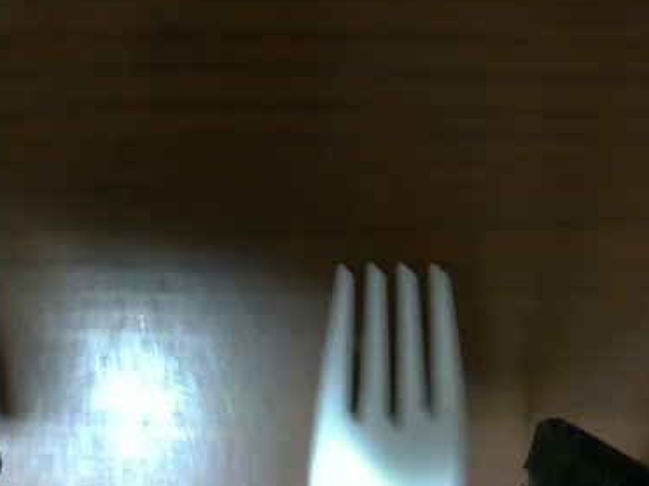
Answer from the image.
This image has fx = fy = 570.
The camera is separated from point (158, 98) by 8.1 centimeters.
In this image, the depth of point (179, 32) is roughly 7.8 centimeters.
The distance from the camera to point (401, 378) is 9.9 centimeters.
